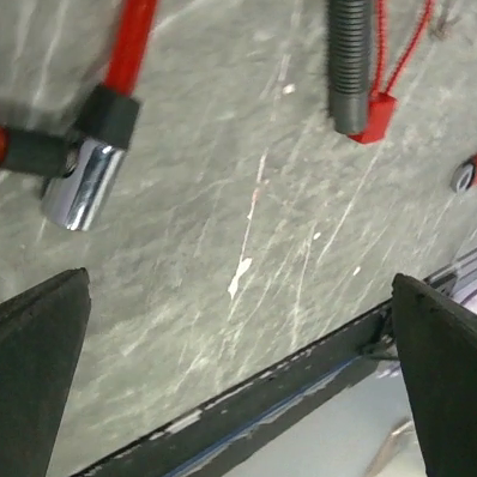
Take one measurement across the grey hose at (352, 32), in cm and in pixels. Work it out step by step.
True size ≈ 2.5 cm
Endpoints: (327, 32), (370, 32)
Size in pixels = 370 - 327 = 43 px
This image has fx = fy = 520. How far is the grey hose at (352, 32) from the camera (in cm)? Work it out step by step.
Depth = focal length · true size / size in pixels = 520 · 2.5 / 43 = 30.2 cm
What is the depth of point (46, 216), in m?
0.22
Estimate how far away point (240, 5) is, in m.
0.25
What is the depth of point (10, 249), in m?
0.23
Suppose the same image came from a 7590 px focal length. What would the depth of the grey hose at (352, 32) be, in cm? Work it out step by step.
Depth = focal length · true size / size in pixels = 7590 · 2.5 / 43 = 441.3 cm
